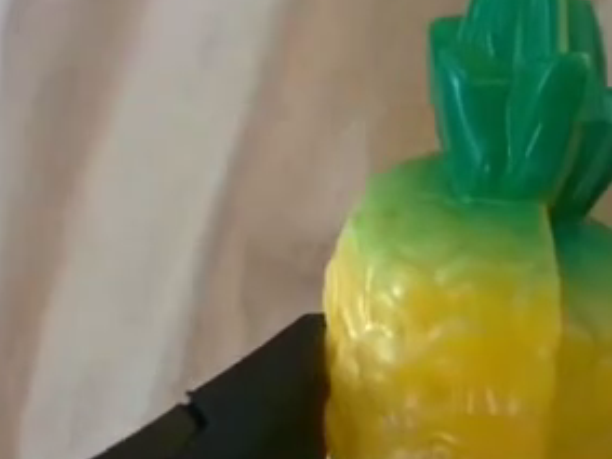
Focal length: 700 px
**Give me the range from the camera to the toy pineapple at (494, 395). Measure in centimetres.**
7.3cm

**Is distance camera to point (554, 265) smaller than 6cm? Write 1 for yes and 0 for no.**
0

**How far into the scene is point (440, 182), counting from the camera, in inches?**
3.4in

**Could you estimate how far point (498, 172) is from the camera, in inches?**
3.1in

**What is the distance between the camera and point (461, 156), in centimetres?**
8.1cm

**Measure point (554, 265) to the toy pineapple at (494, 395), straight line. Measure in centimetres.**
1.6cm

